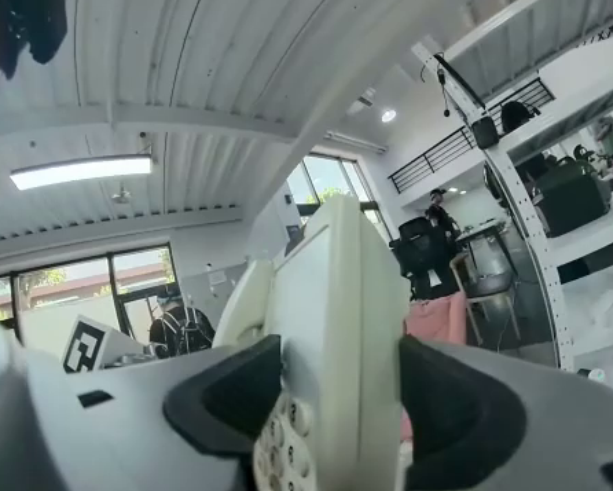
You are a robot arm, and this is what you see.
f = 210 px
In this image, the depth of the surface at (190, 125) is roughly 4.8 feet.
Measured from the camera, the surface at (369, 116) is 19.1 feet away.
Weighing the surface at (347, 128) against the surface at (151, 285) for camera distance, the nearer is the surface at (151, 285).
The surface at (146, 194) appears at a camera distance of 7.5 feet.
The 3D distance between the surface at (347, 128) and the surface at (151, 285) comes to 20.9 feet.
